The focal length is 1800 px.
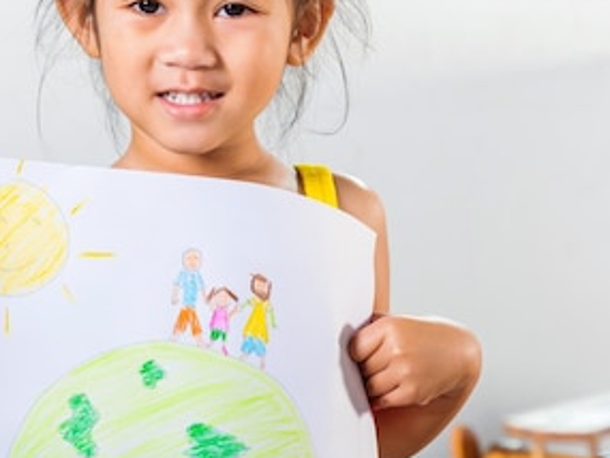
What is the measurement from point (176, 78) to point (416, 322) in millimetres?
229

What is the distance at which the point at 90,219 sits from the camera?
2.93 feet

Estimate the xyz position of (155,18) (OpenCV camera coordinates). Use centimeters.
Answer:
(-10, -14, 116)

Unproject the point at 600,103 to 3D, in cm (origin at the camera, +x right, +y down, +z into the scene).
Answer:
(35, -15, 218)

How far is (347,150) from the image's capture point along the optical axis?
2.11 meters

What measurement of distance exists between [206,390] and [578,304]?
1.41 m

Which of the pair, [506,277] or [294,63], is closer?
[294,63]

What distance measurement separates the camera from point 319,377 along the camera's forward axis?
0.92m

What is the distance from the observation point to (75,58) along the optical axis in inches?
79.9

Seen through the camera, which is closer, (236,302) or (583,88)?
(236,302)

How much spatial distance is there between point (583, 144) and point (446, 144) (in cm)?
17

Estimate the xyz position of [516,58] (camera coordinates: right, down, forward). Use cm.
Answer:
(25, -20, 215)

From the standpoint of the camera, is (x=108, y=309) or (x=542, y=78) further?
(x=542, y=78)

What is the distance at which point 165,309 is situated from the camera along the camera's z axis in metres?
0.88

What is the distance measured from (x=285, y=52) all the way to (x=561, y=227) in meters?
1.05

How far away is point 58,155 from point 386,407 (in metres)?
1.01

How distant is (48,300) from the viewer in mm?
870

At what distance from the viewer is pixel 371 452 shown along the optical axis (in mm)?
964

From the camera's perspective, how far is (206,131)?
3.88 feet

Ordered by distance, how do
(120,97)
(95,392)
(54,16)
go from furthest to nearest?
1. (54,16)
2. (120,97)
3. (95,392)

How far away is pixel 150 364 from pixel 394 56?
4.26ft

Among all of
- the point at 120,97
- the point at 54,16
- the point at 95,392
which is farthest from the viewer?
the point at 54,16

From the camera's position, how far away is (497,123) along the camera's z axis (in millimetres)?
2159
